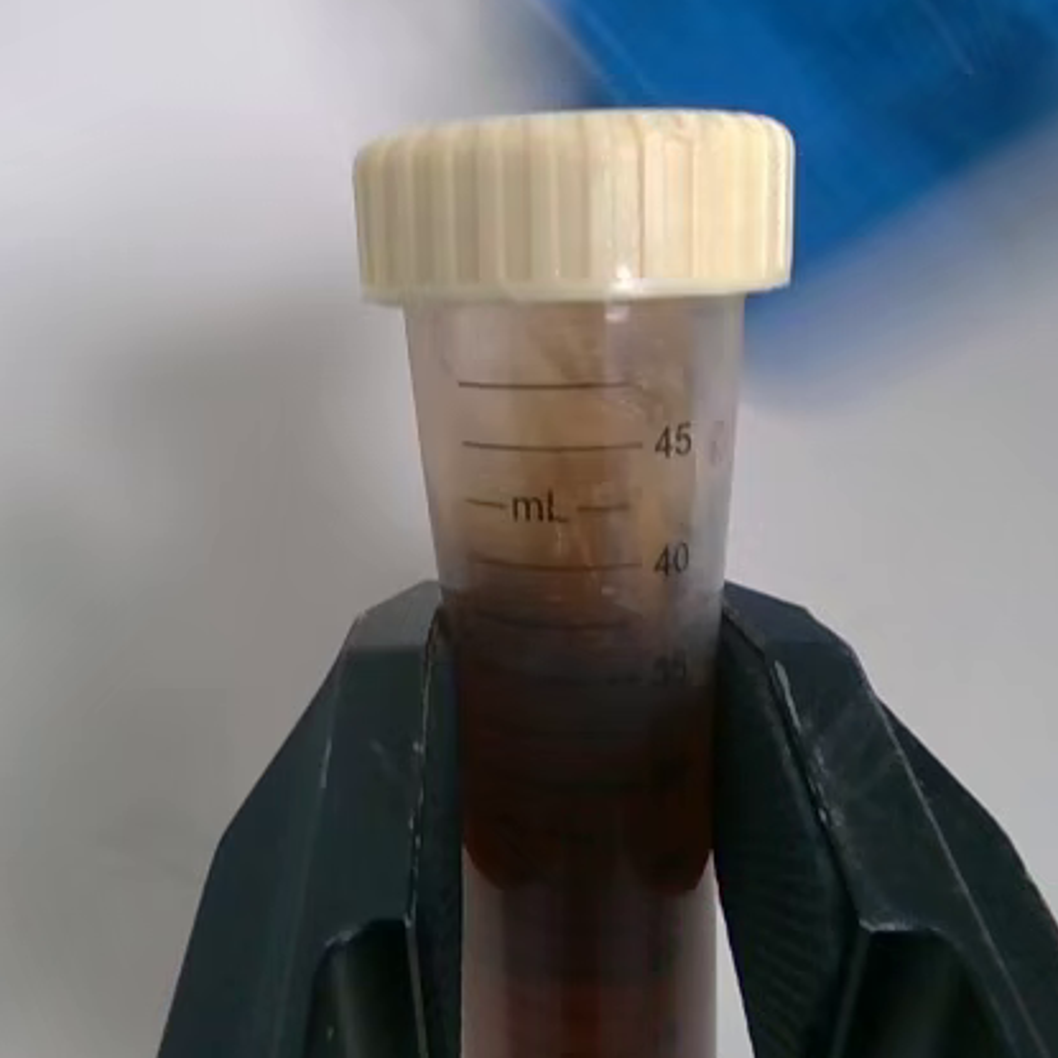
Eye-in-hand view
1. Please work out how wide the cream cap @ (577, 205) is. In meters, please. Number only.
0.012
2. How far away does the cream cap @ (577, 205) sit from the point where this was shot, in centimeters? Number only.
6.7
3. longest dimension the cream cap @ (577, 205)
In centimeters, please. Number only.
3.2
